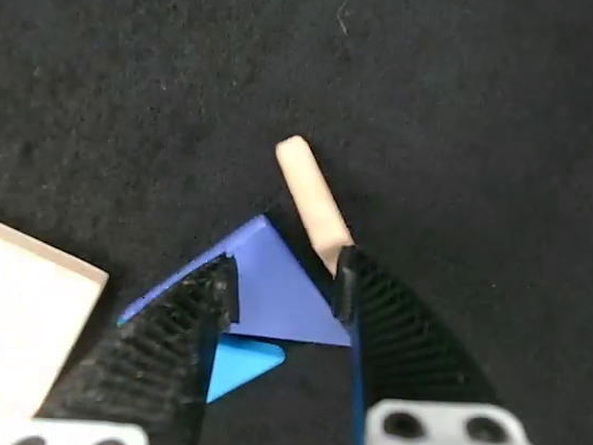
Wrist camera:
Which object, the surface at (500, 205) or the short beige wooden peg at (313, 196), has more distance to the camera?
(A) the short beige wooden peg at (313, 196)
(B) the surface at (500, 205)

B

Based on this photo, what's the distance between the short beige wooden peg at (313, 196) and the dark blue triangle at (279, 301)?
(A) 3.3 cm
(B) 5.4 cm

A

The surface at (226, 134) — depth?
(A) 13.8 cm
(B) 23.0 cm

A

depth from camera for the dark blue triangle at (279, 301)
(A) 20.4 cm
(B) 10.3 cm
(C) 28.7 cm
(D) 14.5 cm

D

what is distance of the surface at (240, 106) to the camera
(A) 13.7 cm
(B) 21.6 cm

A

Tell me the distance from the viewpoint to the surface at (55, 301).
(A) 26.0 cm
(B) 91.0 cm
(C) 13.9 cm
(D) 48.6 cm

C

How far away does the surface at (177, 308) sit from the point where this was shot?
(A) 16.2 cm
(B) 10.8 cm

B

